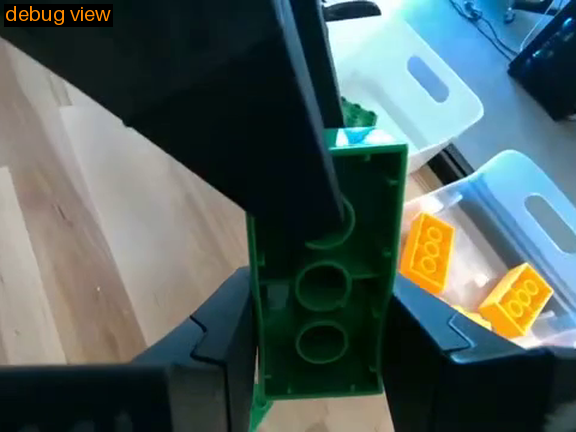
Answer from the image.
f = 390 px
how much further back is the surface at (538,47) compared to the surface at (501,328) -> 2.14m.
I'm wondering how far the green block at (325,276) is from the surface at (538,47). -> 3.03m.
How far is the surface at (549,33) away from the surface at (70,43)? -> 3.04m.
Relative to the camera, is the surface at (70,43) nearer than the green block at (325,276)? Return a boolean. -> True
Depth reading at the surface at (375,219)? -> 0.08m.
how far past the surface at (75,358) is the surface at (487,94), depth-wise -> 2.10m.
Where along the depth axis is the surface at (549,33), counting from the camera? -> 2.39m.
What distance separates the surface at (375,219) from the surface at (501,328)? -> 0.30m.
